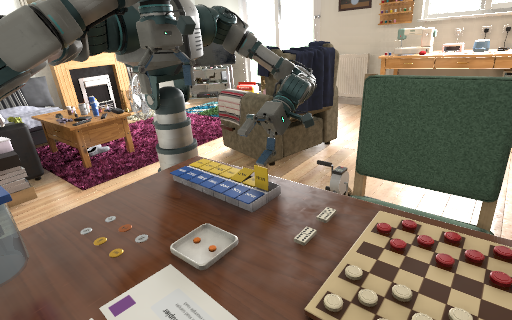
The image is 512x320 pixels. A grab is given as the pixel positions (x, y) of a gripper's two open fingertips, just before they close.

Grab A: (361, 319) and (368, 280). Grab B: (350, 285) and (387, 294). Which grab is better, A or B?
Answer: A

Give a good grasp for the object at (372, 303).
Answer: [[349, 295], [386, 304]]

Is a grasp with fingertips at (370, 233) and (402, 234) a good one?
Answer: No

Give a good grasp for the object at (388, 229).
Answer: [[370, 227], [398, 232]]

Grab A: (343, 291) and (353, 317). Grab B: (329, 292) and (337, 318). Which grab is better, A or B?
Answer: B

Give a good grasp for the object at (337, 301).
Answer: [[315, 301], [351, 307]]

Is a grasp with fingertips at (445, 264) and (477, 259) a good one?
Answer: No

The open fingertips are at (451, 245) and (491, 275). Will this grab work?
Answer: No

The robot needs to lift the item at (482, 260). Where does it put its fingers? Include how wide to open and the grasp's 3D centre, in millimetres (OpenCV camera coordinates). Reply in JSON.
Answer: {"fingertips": [[446, 251], [504, 264]], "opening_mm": 69, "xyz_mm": [319, 143, 446]}

